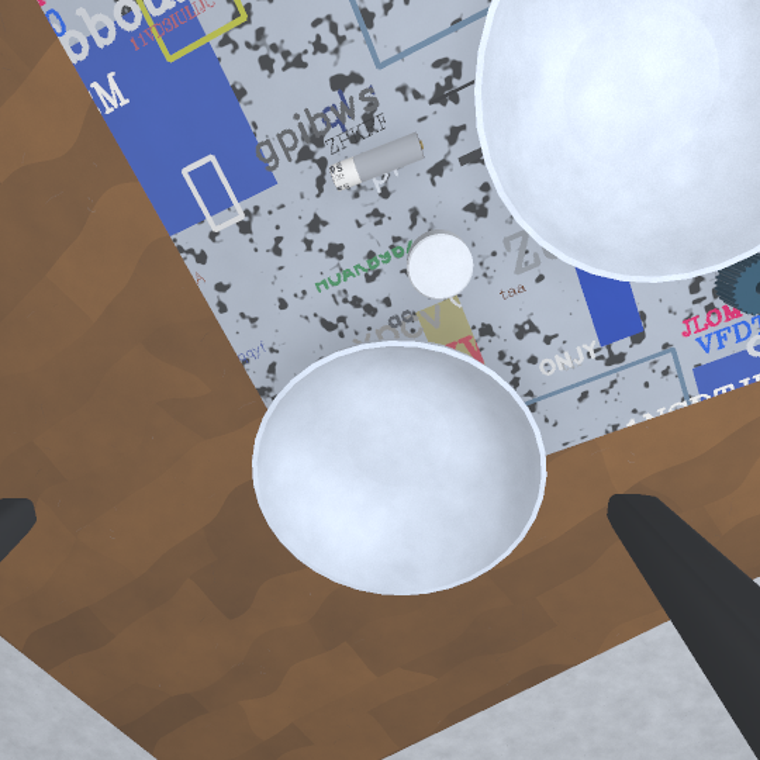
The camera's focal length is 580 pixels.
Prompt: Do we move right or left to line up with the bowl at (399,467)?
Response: right

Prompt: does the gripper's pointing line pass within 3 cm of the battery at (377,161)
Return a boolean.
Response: false

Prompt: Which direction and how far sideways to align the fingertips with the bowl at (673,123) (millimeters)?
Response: 163 mm to the right

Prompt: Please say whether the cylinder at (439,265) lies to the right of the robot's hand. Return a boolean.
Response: true

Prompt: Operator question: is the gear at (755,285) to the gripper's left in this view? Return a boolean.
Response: false

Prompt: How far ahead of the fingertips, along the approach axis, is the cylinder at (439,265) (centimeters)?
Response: approximately 24.8 cm

